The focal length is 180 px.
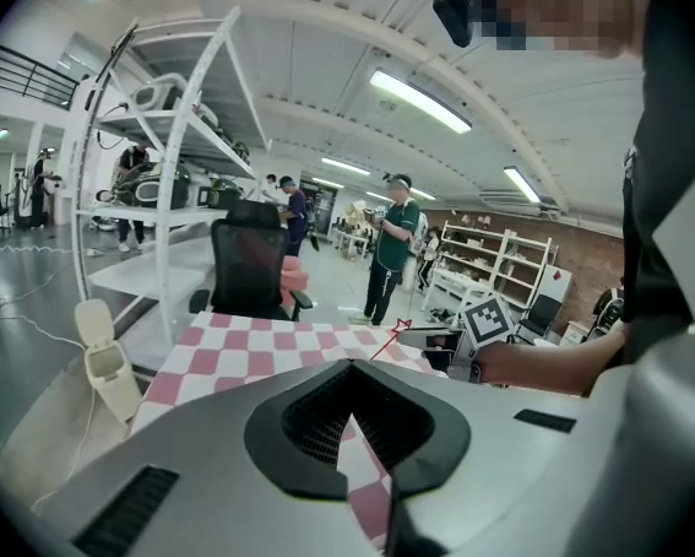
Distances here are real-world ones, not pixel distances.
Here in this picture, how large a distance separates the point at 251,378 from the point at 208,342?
0.17 meters

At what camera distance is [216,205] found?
1.28m

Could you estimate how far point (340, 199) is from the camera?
5.72 m

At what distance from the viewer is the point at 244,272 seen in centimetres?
112.4

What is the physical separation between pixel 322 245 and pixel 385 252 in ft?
14.84

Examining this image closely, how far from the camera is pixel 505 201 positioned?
323.7 cm

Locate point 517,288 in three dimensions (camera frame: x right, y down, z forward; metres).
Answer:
(3.690, 0.278, 3.180)

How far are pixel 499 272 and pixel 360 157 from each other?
14.432 feet

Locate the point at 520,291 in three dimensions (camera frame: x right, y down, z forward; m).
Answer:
(3.706, 0.330, 3.123)

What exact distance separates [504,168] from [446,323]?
8.214 ft

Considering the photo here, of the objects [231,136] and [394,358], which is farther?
[231,136]

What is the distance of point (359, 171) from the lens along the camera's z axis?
14.064 ft

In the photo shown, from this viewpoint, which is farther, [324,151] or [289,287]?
[324,151]

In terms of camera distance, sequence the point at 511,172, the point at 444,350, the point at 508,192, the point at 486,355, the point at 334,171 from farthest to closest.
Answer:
the point at 334,171 → the point at 508,192 → the point at 511,172 → the point at 444,350 → the point at 486,355

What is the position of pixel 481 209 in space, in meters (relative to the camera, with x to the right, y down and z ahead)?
(3.448, -1.750, 3.960)

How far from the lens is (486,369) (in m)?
0.24

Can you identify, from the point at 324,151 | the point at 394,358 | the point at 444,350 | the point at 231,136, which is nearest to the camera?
the point at 444,350

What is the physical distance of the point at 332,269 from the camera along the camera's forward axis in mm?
4277

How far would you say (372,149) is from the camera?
3.56 meters

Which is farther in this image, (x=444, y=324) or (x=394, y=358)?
(x=444, y=324)

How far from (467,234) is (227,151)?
16.898 ft

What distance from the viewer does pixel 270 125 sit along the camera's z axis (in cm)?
320.2

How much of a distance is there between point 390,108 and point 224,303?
245.5 cm
